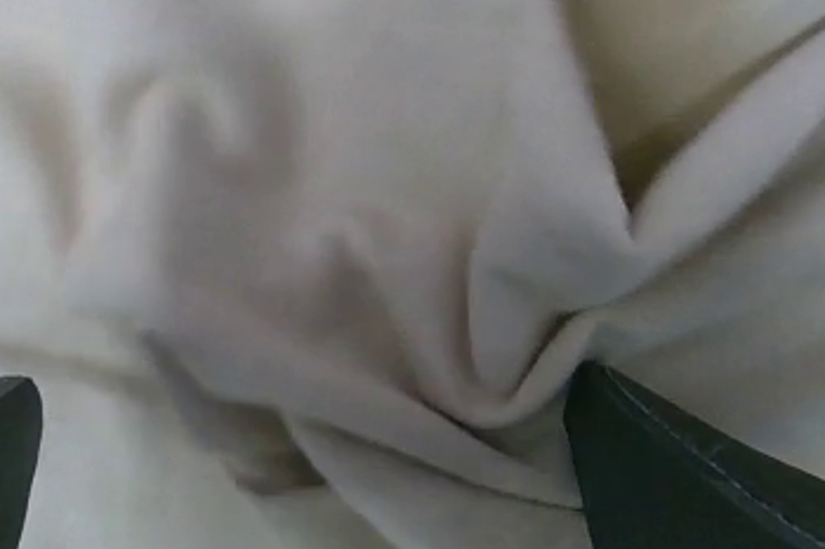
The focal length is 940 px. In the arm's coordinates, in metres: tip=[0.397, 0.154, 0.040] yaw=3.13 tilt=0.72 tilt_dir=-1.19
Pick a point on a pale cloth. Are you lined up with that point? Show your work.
Pale cloth: at (8, 45)
Where the gripper would land if it went straight down: (305, 392)
Gap right in the picture ≈ -0.055 m
Gap up in the picture ≈ 0.055 m
Picture right, in the arm's axes = (cos(yaw), sin(yaw)) = (cos(3.13), sin(3.13)) = (-1.000, 0.012)
Picture up, in the arm's axes = (-sin(yaw), cos(yaw)) = (-0.012, -1.000)
Move = gap right × picture right + gap up × picture up = -0.055 × (-1.000, 0.012) + 0.055 × (-0.012, -1.000) = (0.054, -0.056) m
Target = tip + move = (0.397, 0.154) + (0.054, -0.056) = (0.451, 0.098) m
Distance to move = √(0.054² + (-0.056)²) = 0.078 m
Lined up (within 0.02 m)? 0.078 ≥ 0.02, so no
